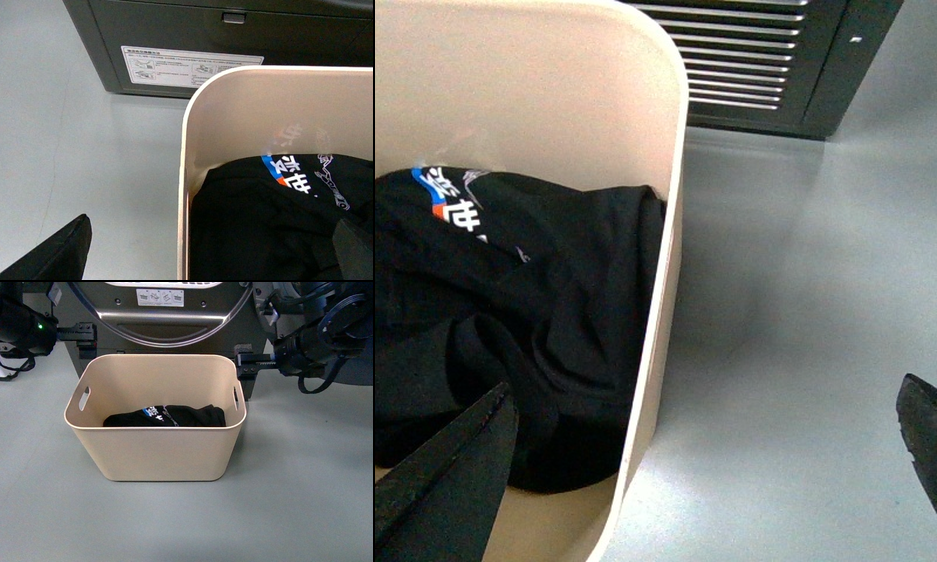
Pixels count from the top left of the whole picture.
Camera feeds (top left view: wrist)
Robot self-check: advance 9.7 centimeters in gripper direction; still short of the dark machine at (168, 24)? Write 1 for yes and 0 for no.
1
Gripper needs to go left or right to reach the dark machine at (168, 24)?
Left.
